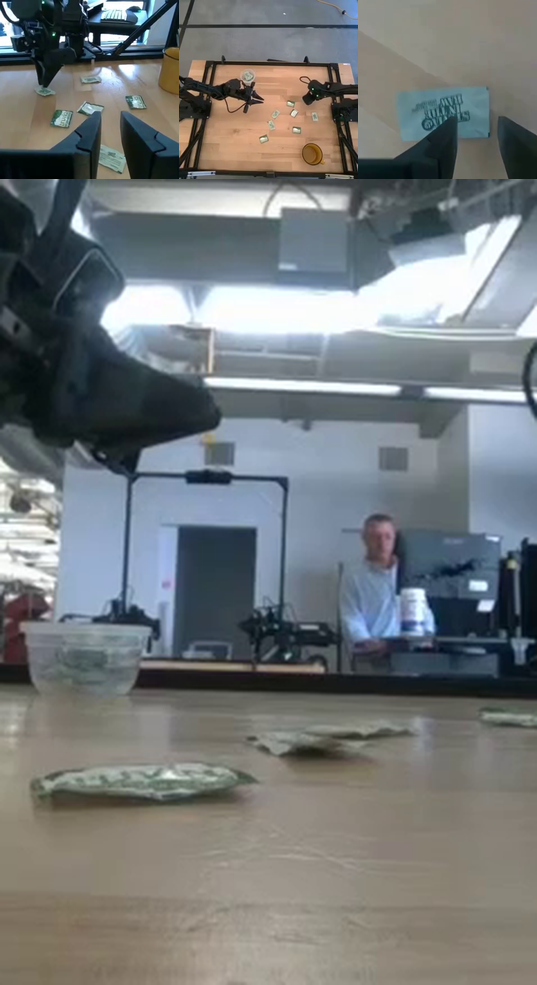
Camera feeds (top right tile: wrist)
Do you know how far the fingertips are from the northernmost loose sachet seen at (444, 113)? Answer in millimetres. Number only.
Answer: 24
